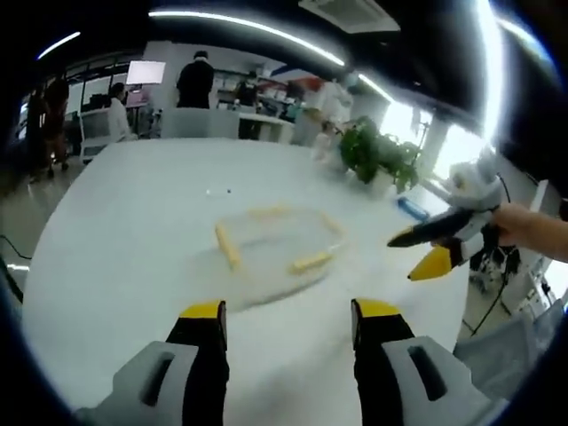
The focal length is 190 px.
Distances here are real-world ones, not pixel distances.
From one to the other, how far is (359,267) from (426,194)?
4.550ft

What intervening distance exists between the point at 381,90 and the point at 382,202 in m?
5.107

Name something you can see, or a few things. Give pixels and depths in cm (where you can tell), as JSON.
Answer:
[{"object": "clear plastic food container", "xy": [276, 245]}, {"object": "white table", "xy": [132, 231], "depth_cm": 24.5}]

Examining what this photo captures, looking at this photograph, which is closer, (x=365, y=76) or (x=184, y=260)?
(x=184, y=260)

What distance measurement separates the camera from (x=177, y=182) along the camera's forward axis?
423mm

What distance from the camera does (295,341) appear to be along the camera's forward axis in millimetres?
188

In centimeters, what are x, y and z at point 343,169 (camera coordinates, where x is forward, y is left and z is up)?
(85.5, -25.4, 21.0)

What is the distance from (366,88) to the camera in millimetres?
4428

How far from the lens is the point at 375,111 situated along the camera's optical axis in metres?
4.584

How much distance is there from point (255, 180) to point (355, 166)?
1.376 feet

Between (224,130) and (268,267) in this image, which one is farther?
(224,130)

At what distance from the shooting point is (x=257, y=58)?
371.3cm

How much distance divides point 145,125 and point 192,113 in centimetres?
298.4

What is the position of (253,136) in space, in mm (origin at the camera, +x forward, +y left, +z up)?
(3751, 775, 1648)

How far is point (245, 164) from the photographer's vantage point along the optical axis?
645mm

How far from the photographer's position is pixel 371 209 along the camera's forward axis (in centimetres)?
59.6

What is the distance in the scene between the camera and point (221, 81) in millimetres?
3614
